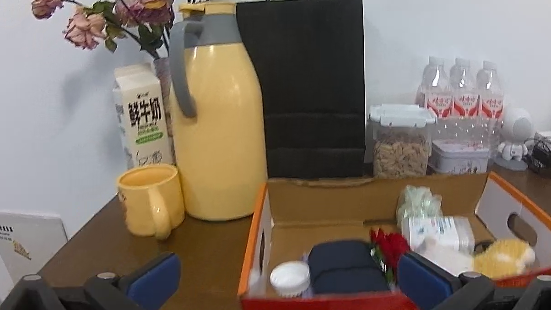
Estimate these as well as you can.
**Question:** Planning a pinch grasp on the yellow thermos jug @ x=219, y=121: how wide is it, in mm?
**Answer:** 133 mm wide.

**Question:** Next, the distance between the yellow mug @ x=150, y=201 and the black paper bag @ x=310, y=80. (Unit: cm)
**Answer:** 32.8 cm or so.

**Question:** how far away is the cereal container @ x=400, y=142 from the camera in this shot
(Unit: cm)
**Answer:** That's 57.5 cm.

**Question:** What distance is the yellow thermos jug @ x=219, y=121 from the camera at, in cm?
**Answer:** I'd say 45.4 cm.

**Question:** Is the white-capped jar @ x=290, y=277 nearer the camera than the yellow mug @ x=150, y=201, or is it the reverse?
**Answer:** The white-capped jar is nearer the lens.

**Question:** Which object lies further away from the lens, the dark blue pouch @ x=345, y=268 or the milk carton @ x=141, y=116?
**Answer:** The milk carton lies farther out.

